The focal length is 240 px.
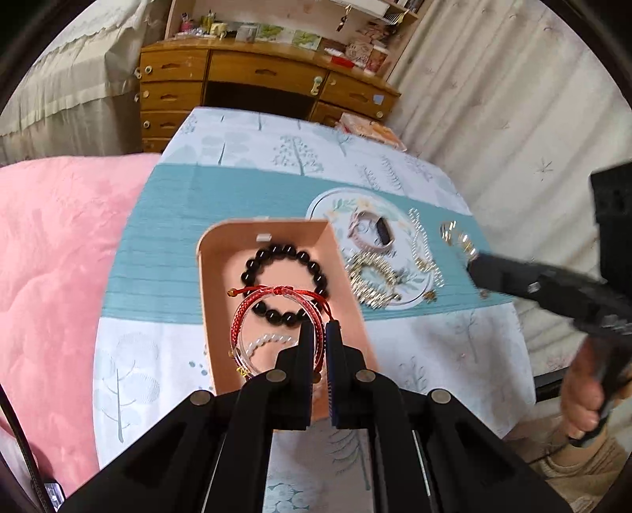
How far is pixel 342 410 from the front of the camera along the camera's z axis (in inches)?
2.67

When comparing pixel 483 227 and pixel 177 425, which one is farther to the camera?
pixel 483 227

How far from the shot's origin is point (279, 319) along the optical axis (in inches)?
8.41

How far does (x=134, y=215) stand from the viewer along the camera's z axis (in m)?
0.228

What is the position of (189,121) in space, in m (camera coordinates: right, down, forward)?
(-0.236, -0.277, 0.353)

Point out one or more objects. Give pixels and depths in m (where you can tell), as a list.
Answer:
- pink tray [270,229]: 0.234 m
- red bracelet [277,300]

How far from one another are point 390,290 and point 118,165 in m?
0.636

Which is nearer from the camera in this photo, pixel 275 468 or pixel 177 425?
pixel 177 425

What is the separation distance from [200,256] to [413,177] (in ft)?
1.576

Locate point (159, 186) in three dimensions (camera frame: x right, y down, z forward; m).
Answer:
(-0.204, -0.107, 0.260)

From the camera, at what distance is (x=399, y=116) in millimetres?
926

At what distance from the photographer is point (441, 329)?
0.285m

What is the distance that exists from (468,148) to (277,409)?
0.832 meters

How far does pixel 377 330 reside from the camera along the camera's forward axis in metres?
0.255

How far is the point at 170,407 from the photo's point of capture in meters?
0.151

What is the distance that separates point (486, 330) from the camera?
12.53 inches

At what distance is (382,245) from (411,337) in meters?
0.131

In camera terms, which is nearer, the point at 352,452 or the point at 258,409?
the point at 258,409
